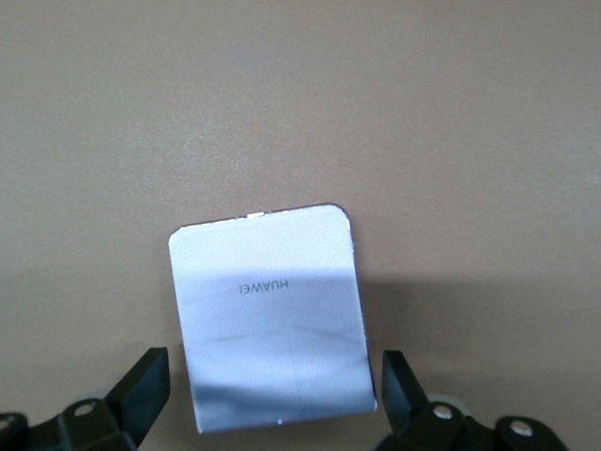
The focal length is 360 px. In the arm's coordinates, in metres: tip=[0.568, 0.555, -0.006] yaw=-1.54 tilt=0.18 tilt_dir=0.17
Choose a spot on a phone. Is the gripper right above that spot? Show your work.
Phone: pixel (270, 315)
Going straight down, the gripper lands at: (278, 359)
Gap right in the image ≈ 0.000 m
Gap up in the image ≈ 0.024 m
Image right, in the arm's axes = (cos(yaw), sin(yaw)) = (cos(-1.54), sin(-1.54)) = (0.031, -1.000)
Image up, in the arm's axes = (-sin(yaw), cos(yaw)) = (1.000, 0.031)
Move = gap right × image right + gap up × image up = 0.000 × (0.031, -1.000) + 0.024 × (1.000, 0.031) = (0.024, 0.001) m
New position = tip + move = (0.568, 0.555) + (0.024, 0.001) = (0.592, 0.556) m
Distance to move = √(0.024² + 0.001²) = 0.024 m
Lined up (within 0.02 m)? 0.024 ≥ 0.02, so no
